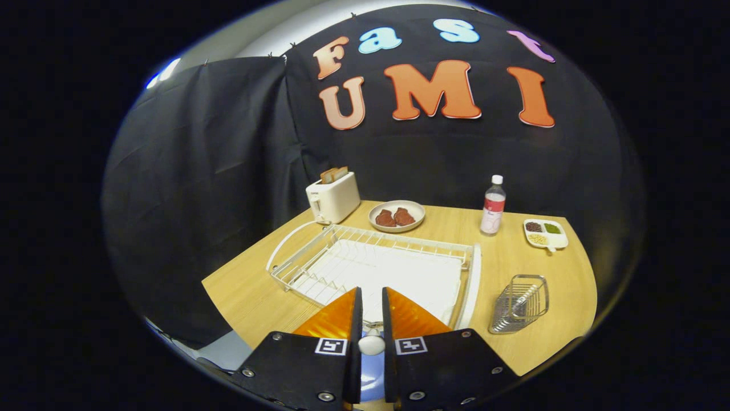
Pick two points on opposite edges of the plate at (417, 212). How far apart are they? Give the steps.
Real size ≈ 18.8 cm
Edge pixels: (369, 219), (424, 214)
Apparent size = √((424 - 369)² + (219 - 214)²) = 55 px
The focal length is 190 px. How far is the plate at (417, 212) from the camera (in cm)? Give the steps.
Distance from the camera = focal length · real size / apparent size = 190 · 18.8 / 55 = 64.9 cm
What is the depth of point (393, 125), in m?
0.676
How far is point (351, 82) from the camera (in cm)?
64.0
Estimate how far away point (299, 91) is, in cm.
76.6
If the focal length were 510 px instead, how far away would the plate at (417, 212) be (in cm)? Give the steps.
Distance from the camera = focal length · real size / apparent size = 510 · 18.8 / 55 = 174.3 cm
